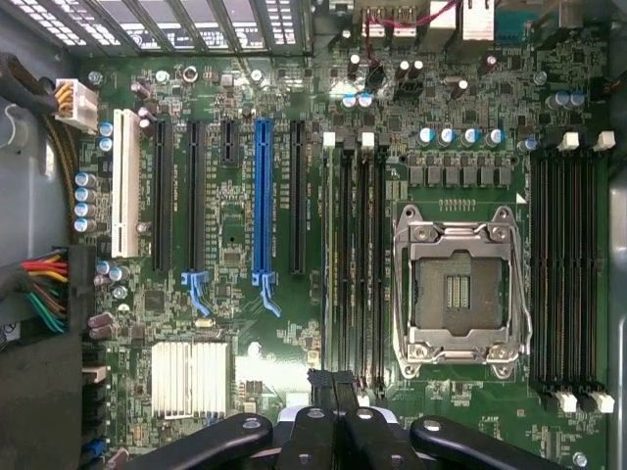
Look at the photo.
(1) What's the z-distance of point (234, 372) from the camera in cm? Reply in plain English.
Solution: Seen from the camera, point (234, 372) lies at a depth of 23.2 cm.
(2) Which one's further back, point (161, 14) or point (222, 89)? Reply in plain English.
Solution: Seen from the camera, of point (161, 14) and point (222, 89) the further one is point (222, 89).
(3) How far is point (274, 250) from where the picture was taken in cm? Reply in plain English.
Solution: The range from the camera to point (274, 250) is 23.3 cm.
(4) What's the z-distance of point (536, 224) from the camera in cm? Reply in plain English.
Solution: Along the camera's viewing axis, point (536, 224) is 22.7 cm out.
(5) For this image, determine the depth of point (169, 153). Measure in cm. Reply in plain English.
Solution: Point (169, 153) is at a depth of 23.3 cm.
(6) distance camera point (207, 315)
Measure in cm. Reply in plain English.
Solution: Along the camera's viewing axis, point (207, 315) is 23.4 cm out.
